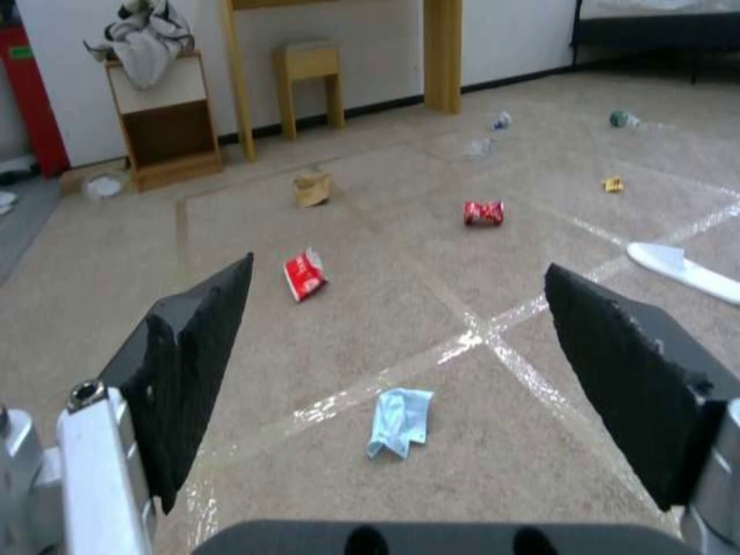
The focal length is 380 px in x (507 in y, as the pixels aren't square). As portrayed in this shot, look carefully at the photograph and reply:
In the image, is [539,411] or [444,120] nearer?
[539,411]

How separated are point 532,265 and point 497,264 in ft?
0.299

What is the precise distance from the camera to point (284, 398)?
0.746 m

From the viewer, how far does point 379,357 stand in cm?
81.3

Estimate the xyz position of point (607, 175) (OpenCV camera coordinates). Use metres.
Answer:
(0.949, -0.303, 1.483)

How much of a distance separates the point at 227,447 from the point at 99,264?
0.921 meters

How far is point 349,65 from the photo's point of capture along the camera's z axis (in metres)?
2.565

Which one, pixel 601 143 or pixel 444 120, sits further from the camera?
pixel 444 120

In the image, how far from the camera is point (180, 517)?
22.81 inches

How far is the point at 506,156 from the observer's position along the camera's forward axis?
1.767 meters

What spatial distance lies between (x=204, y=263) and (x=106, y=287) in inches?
11.38

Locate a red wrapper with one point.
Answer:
(305, 276)

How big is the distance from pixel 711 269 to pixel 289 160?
5.595 ft

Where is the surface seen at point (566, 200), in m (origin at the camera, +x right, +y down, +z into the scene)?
(0.707, -0.205, 1.337)

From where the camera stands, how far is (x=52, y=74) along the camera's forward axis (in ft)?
6.244

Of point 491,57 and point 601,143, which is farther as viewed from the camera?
point 491,57

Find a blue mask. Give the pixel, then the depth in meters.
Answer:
(398,422), 0.659 meters

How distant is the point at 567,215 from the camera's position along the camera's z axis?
4.074 ft

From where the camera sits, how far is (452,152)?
187.5 cm
